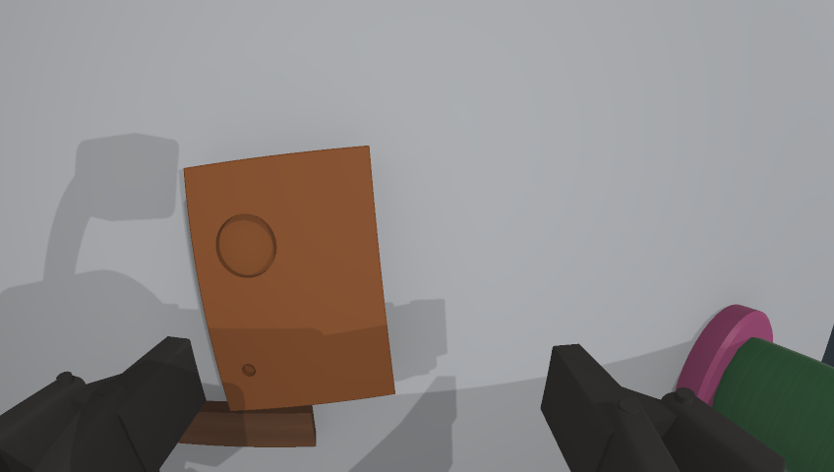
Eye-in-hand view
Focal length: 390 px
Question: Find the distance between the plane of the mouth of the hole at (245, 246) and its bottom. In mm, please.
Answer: 4

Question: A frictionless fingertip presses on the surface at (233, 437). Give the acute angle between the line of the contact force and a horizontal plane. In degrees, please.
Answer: 90

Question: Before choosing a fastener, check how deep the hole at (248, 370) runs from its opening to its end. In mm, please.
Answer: 3

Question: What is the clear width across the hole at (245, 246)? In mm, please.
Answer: 19

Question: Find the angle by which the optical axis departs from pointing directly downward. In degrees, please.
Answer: 14

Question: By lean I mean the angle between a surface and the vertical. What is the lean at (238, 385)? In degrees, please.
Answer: 90

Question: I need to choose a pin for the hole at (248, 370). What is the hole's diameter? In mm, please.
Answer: 5

